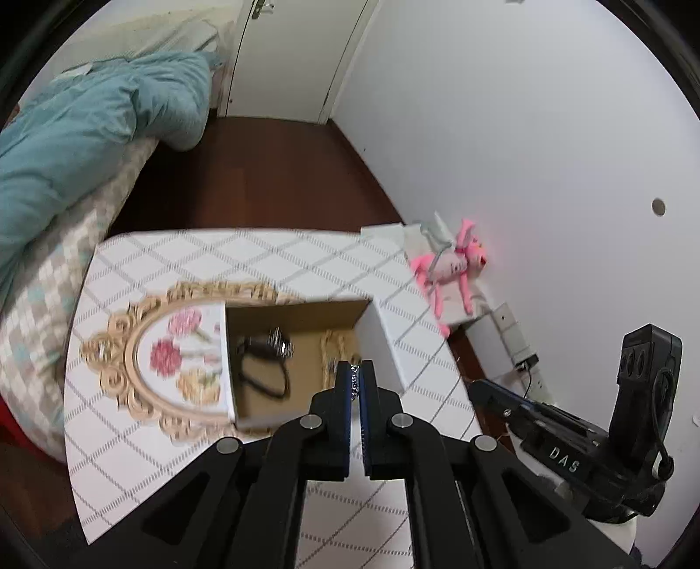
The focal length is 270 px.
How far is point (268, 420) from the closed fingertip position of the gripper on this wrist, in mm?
140

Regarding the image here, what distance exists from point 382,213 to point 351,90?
3.634 feet

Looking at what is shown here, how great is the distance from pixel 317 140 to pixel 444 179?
1.181 metres

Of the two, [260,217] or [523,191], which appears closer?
[523,191]

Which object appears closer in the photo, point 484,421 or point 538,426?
point 538,426

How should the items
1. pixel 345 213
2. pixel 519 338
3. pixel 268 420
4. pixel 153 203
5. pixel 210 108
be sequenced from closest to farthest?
pixel 268 420
pixel 519 338
pixel 153 203
pixel 345 213
pixel 210 108

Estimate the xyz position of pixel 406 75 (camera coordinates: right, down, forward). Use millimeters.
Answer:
(283, -1169, 1034)

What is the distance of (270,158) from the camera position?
1366 mm

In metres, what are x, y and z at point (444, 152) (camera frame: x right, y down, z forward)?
(0.376, -0.599, 0.944)

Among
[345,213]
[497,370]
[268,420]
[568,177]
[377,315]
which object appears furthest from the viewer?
[345,213]

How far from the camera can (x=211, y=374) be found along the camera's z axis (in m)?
0.267

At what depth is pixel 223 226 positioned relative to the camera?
0.974 metres

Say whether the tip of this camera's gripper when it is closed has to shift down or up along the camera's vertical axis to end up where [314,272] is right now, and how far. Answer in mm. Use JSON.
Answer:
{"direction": "up", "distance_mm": 73}

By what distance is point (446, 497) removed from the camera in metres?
0.042

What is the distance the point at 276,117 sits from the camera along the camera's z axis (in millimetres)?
1762

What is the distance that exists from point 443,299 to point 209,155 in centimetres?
143.1

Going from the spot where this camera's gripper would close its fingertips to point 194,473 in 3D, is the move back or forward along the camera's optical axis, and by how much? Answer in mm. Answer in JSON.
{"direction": "back", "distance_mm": 86}

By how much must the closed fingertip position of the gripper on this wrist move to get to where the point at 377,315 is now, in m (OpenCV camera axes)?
(0.029, -0.013, 0.183)

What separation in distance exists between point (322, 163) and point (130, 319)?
153.2 cm

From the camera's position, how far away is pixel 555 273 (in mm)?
615

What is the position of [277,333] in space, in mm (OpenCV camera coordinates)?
(-90, 43, 310)

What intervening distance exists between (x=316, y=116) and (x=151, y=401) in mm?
2317

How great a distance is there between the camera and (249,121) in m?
1.626

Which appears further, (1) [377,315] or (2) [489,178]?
(2) [489,178]

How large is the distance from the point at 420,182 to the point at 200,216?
97.0 centimetres

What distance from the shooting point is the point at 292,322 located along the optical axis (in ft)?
1.029

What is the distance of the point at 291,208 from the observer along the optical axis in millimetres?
1167
